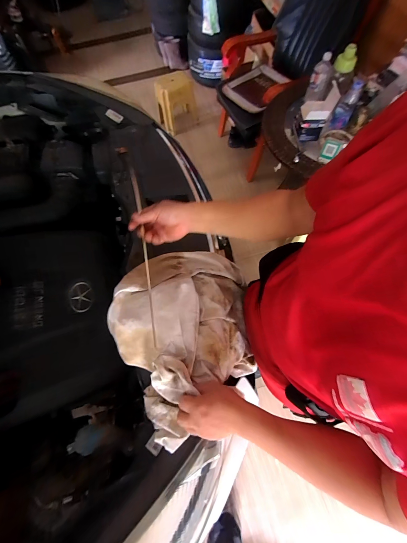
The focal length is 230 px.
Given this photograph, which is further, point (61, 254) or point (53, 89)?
point (53, 89)

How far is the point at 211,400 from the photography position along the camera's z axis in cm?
40.7

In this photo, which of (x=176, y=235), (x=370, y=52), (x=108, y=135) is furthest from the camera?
(x=370, y=52)

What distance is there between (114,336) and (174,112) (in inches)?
94.23

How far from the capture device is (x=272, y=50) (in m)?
2.047

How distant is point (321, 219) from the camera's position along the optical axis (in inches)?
11.33

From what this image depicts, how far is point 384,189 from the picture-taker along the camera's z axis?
0.217 m

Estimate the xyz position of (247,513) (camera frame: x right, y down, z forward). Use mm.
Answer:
(210, 1156, 1100)

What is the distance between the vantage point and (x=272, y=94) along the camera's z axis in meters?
1.421

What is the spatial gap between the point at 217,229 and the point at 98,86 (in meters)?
0.866

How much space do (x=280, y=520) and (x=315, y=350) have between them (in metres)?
1.349

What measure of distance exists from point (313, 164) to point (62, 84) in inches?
42.26

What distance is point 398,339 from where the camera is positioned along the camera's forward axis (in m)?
0.194

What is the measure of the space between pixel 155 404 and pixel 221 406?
14.9 cm

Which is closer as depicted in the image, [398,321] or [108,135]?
[398,321]

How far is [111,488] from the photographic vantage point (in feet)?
1.407

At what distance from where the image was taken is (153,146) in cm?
81.3

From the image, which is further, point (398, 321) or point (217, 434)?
point (217, 434)

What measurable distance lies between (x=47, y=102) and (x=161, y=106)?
145.3cm

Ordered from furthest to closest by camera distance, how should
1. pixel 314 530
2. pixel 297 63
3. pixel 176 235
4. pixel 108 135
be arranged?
pixel 297 63 → pixel 314 530 → pixel 108 135 → pixel 176 235

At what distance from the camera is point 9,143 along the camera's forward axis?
2.781ft

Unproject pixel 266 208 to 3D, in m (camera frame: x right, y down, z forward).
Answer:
(0.126, -0.126, 0.460)

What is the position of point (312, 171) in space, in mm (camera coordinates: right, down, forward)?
(485, -445, 1025)
